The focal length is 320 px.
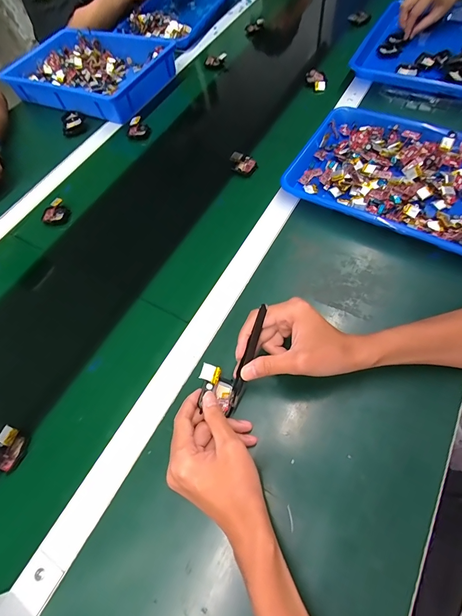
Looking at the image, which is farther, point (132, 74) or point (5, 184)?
point (132, 74)

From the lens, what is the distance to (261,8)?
5.229 ft

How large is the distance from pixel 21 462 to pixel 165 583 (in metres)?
0.222

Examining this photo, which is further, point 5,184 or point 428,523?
point 5,184

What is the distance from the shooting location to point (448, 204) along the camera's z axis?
1.594 feet

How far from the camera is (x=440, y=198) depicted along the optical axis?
490 millimetres

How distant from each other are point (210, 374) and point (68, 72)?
883 mm

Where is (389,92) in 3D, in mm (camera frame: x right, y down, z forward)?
(318, -433, 638)

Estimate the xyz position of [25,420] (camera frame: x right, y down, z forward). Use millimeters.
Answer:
(-515, 283, 797)

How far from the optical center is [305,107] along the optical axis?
2.304 feet

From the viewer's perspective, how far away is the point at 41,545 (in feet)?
1.115

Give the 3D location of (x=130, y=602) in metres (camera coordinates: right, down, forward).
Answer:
(-0.098, 0.286, 0.308)

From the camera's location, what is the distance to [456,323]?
1.151 ft

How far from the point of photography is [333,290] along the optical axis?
446mm

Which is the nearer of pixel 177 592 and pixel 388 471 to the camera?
pixel 177 592

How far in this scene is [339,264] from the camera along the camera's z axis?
46.7 centimetres

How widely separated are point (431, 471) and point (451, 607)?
0.496ft

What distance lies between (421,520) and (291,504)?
128mm

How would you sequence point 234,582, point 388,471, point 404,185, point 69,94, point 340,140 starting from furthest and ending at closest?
point 69,94 > point 340,140 > point 404,185 > point 388,471 > point 234,582

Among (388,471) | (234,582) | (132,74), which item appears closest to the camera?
(234,582)

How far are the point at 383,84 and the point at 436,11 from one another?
202 millimetres

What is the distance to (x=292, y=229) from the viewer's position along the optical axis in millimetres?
502

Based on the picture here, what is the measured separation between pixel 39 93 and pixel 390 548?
3.394 ft
